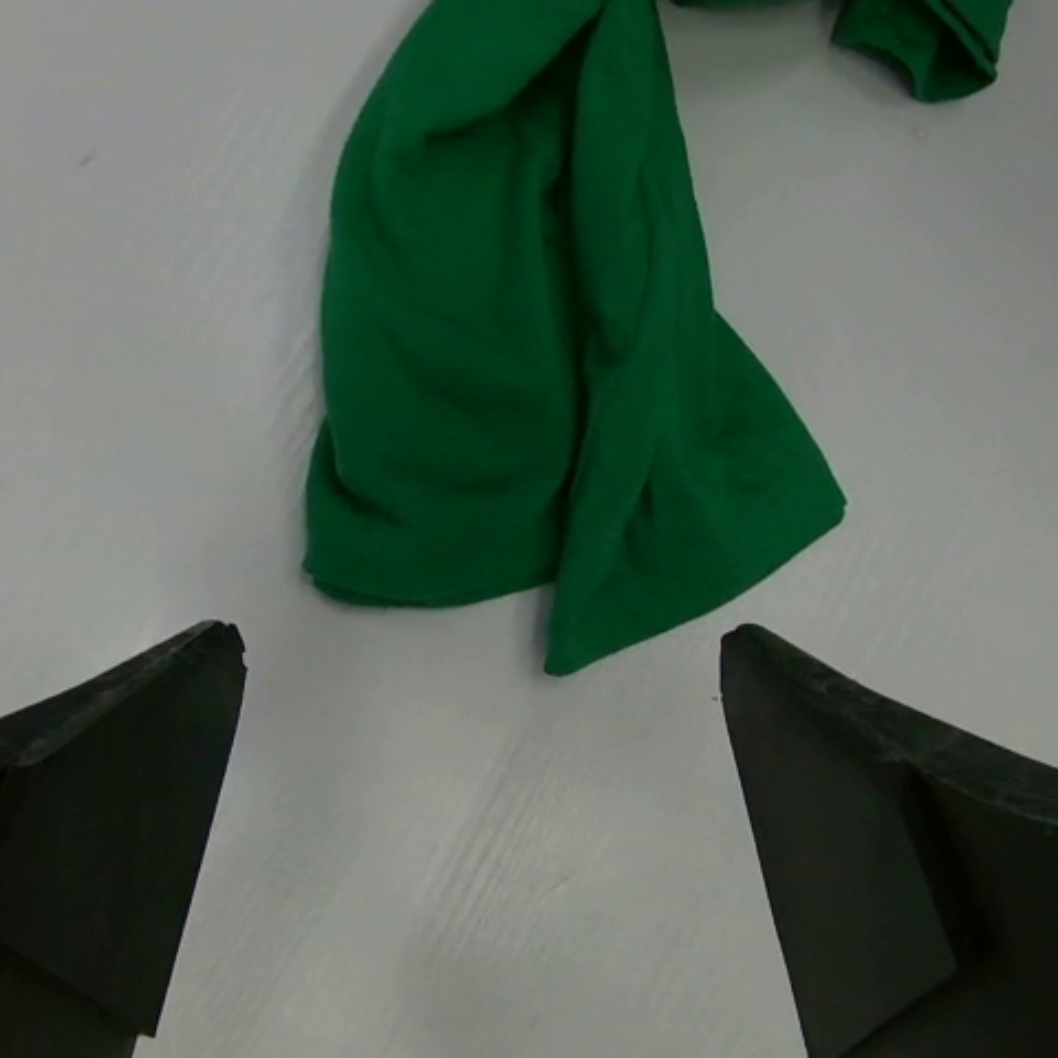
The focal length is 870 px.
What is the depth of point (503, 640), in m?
0.26
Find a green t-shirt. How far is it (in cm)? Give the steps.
Position in the image: (530, 397)
Edges: (393, 56), (619, 647)
Apparent size = √((619 − 393)² + (647 − 56)²) = 633 px
Actual size ≈ 17.4 cm
Depth = focal length × actual size ÷ apparent size = 870 × 17.4 ÷ 633 = 23.9 cm
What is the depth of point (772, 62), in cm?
28.9
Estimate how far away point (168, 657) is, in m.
0.12
